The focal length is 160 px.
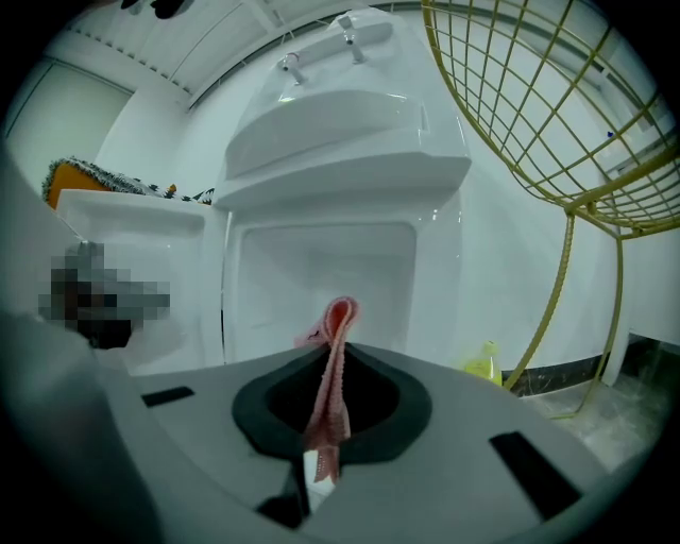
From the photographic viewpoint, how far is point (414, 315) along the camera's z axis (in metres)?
0.123

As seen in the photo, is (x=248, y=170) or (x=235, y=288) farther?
(x=235, y=288)

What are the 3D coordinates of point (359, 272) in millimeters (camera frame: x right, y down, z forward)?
(38, 9, 308)

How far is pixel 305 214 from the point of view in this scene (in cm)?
16.6

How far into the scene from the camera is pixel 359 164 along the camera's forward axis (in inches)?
4.06

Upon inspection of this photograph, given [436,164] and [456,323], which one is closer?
[436,164]

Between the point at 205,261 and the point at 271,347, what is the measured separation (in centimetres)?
18.6

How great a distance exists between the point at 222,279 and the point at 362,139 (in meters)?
0.250

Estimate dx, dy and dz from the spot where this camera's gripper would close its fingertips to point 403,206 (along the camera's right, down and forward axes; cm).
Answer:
(6.1, -10.5, 1.9)

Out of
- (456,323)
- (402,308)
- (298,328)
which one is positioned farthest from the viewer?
(298,328)

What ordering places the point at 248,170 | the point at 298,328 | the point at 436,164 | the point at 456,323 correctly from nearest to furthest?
1. the point at 436,164
2. the point at 456,323
3. the point at 248,170
4. the point at 298,328

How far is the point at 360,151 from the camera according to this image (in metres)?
0.096

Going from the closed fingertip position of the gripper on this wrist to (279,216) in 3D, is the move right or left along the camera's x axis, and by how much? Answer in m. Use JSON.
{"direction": "left", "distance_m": 0.065}

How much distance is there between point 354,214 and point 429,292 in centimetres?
9.6

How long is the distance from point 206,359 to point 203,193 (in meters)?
0.795

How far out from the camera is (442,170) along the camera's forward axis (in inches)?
3.55

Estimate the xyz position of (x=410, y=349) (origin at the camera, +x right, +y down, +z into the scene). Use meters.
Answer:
(0.061, 0.070, 0.122)

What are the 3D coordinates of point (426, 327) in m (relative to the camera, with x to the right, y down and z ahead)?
(0.071, 0.049, 0.117)

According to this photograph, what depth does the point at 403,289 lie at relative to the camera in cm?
27.2

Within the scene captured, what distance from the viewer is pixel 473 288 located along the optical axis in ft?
0.377

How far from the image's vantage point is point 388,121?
0.086 m

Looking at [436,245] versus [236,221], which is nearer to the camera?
[436,245]

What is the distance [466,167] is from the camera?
0.262 feet

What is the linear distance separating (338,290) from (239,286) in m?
0.185

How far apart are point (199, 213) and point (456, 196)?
0.305 metres

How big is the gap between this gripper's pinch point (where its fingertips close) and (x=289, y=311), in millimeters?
222

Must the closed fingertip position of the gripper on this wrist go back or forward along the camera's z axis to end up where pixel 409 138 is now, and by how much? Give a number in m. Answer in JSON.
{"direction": "back", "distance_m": 0.023}
